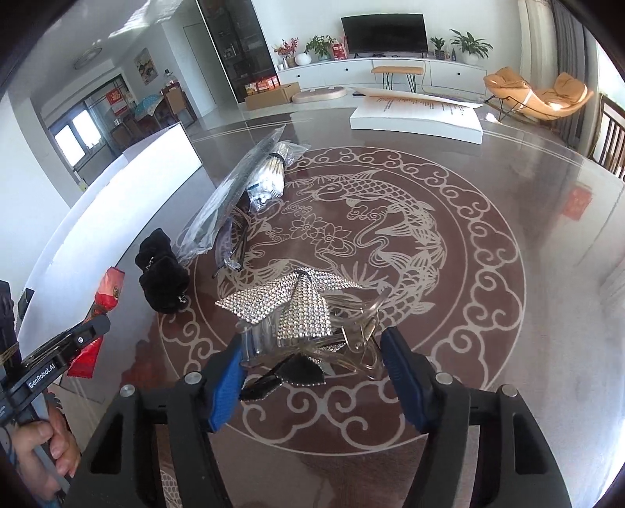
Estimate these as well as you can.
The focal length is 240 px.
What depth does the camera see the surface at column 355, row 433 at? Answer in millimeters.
Approximately 116 millimetres.
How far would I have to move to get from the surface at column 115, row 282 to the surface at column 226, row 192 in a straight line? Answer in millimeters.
Approximately 146 millimetres.
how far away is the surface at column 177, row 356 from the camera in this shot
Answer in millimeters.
Approximately 172 millimetres.
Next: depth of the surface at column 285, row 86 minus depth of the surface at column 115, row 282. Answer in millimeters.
Approximately 2062 millimetres.
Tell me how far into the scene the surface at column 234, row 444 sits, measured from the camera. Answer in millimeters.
Approximately 123 millimetres.
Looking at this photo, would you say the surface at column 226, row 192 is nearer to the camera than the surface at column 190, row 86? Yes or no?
Yes.
